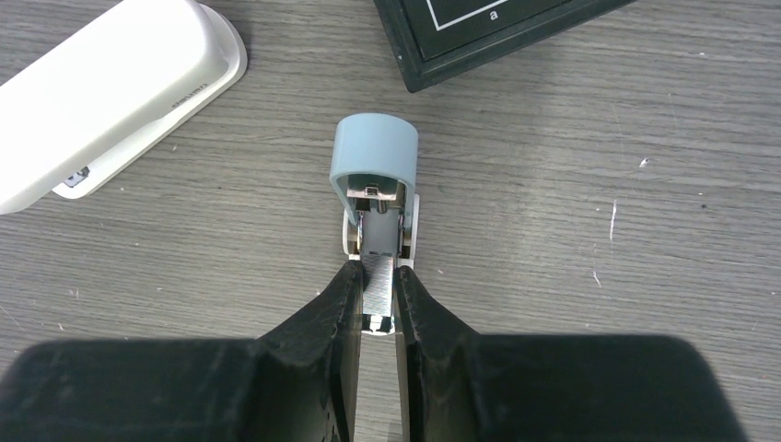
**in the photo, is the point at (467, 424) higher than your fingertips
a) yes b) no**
b)

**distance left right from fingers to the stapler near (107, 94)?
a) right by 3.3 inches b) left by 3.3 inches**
b)

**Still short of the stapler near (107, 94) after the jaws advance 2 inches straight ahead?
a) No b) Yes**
a)

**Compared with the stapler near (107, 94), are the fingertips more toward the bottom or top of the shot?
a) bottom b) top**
a)

